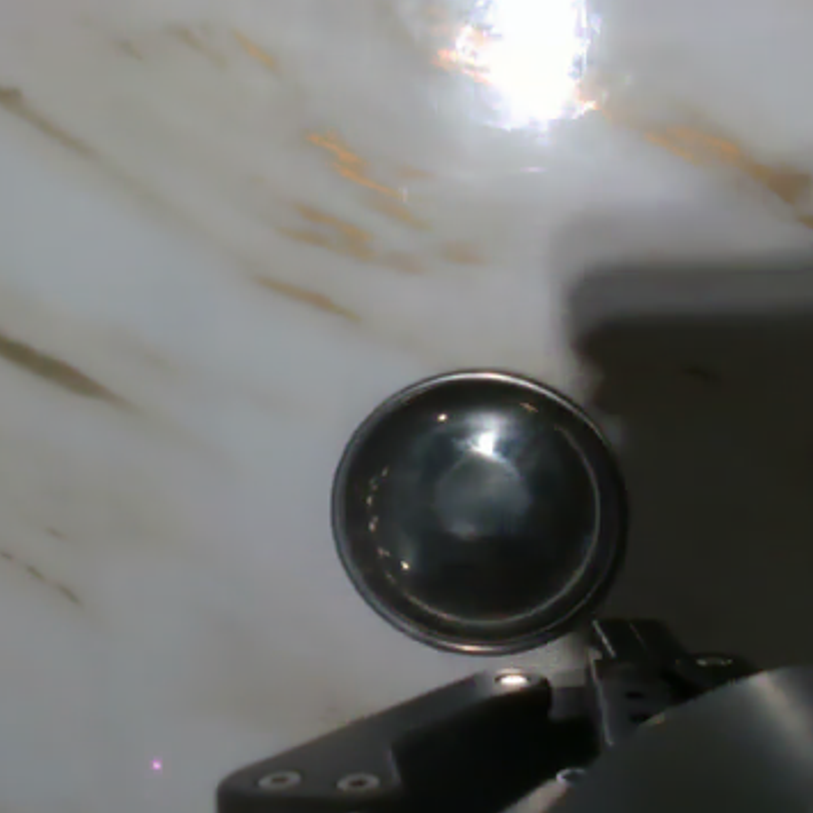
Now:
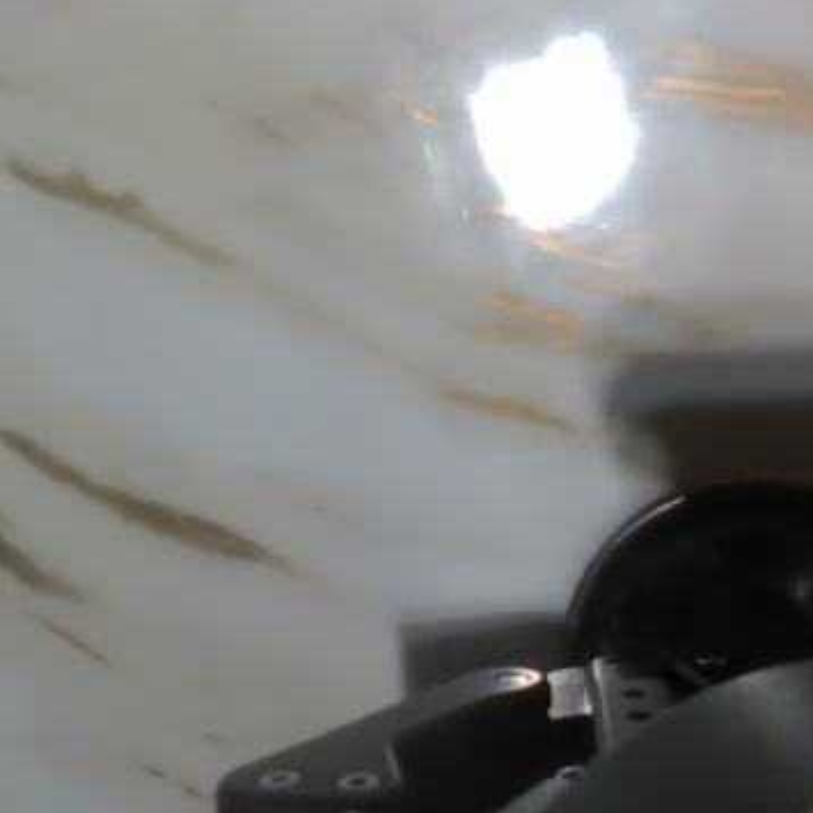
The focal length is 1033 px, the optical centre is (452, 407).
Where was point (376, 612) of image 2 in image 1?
[193, 447]
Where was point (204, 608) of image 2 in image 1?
[55, 431]
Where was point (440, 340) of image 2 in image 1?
[260, 237]
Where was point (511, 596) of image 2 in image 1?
[299, 444]
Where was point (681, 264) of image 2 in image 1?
[450, 201]
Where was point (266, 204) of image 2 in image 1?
[127, 110]
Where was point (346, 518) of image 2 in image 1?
[175, 371]
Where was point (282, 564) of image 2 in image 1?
[121, 402]
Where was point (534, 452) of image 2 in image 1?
[326, 334]
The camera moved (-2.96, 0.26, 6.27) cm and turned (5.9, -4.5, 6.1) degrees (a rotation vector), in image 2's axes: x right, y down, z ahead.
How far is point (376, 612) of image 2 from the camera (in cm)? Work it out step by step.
Same point in image 1: (193, 447)
Lens distortion: small
With the camera's turn undone = (193, 447) rotated by (-5.9, 4.5, -6.1) degrees = (287, 576)
Parallax in x = 287 − 376 = -89 px
Pixels from centre = 287 − 452 = -165 px
Depth = (focal length × move right − pixels from centre × move ahead) / parallax = (1033 × (-2.96) − (-165) × 6.27) / (-89) = (-3057.68 − (-1034.55)) / (-89) = -2023.13 / (-89) = 22.7 cm
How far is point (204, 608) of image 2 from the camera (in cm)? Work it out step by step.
Same point in image 1: (55, 431)
Lens distortion: small
With the camera's turn undone = (55, 431) rotated by (-5.9, 4.5, -6.1) degrees = (152, 573)
Parallax in x = 152 − 204 = -52 px
Pixels from centre = 152 − 452 = -300 px
Depth = (focal length × move right − pixels from centre × move ahead) / parallax = (1033 × (-2.96) − (-300) × 6.27) / (-52) = (-3057.68 − (-1881)) / (-52) = -1176.68 / (-52) = 22.6 cm
